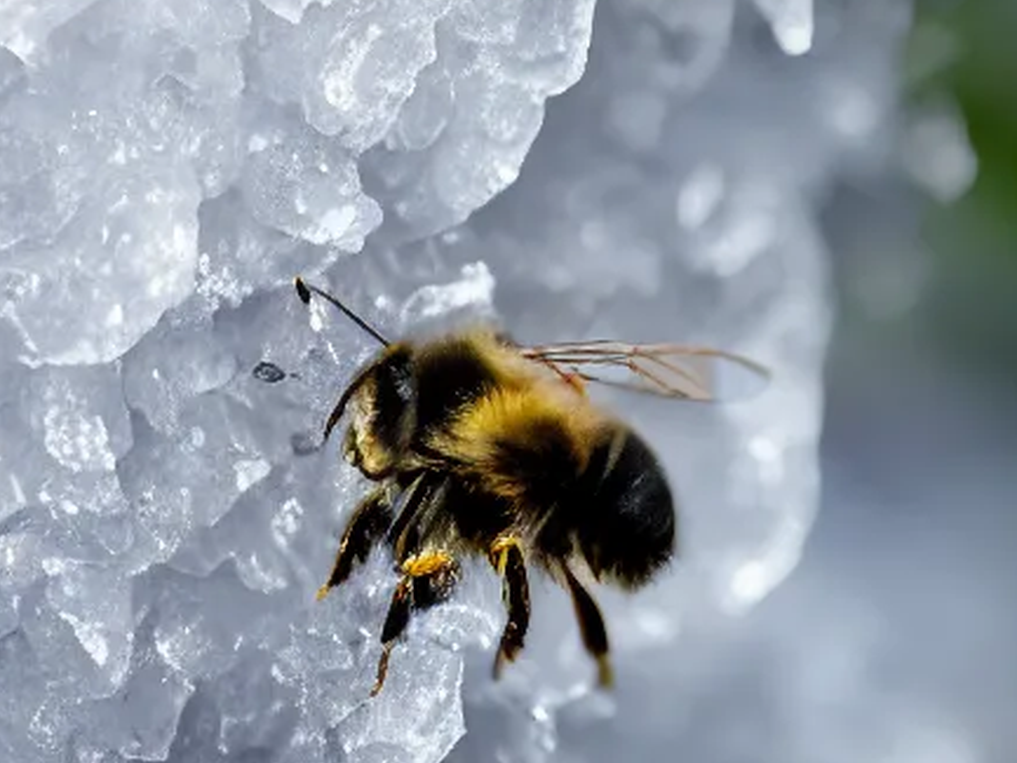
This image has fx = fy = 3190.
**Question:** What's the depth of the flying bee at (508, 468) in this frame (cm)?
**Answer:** 11.6 centimetres.

